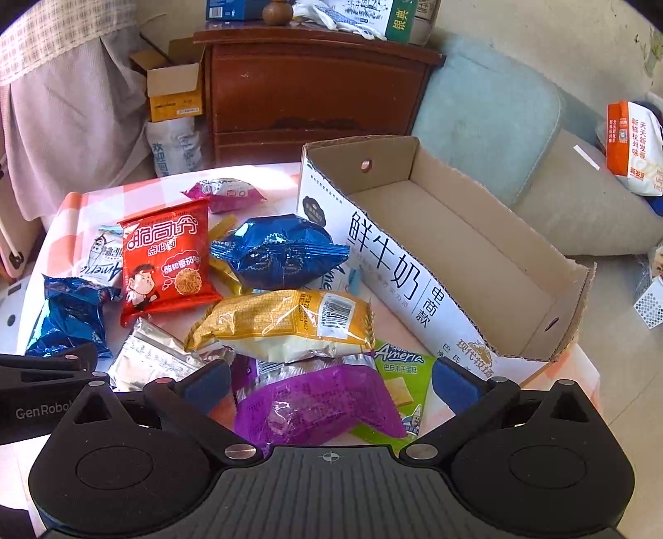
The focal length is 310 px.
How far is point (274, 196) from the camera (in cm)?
35.9
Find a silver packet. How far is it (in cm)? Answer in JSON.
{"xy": [150, 354], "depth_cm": 18.8}
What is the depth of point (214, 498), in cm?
4.2
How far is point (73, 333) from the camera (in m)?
0.17
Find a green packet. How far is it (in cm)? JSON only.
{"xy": [404, 371], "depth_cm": 22.8}
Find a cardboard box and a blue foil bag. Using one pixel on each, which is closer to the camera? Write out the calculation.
Cardboard box: pixel (434, 242), depth ≈ 34.4 cm
Blue foil bag: pixel (277, 251), depth ≈ 19.7 cm
Comparison: 19.7 < 34.4
Closer to the camera: blue foil bag
